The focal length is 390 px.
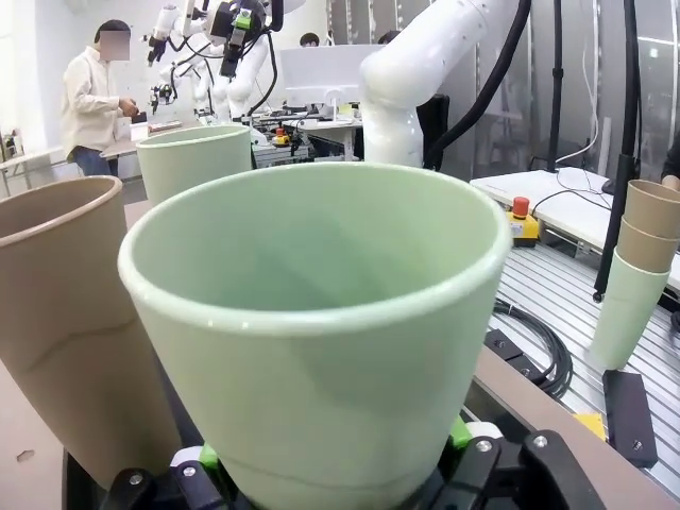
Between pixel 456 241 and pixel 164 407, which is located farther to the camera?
pixel 164 407

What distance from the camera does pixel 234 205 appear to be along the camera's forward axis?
0.10m

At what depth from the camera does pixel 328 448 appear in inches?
2.42

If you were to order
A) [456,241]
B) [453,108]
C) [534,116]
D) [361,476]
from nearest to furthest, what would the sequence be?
[361,476] < [456,241] < [534,116] < [453,108]

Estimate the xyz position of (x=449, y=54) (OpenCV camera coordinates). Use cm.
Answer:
(18.7, -33.8, 54.5)

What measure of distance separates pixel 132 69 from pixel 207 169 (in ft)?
14.64

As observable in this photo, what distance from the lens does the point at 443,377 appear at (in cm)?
6.1

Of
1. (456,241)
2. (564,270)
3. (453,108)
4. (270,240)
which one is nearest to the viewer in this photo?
(456,241)

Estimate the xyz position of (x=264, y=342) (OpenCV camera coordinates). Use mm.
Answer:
(-9, 10, 49)

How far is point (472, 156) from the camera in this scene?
3.12 metres

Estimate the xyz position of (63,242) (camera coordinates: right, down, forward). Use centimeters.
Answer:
(-8.6, -0.6, 10.1)

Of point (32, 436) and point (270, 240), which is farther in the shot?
point (32, 436)

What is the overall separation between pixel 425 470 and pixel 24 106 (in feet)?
13.81

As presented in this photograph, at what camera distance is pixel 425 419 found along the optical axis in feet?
0.21

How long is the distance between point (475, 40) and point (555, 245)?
476mm

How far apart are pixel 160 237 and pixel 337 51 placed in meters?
2.32

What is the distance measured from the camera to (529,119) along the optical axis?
2497mm

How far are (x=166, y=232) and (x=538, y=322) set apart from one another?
22.44 inches

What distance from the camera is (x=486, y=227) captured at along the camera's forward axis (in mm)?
77

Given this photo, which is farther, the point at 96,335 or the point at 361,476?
the point at 96,335

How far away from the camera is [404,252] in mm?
108

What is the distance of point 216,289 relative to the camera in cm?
10.3

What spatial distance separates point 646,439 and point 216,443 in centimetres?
45.9
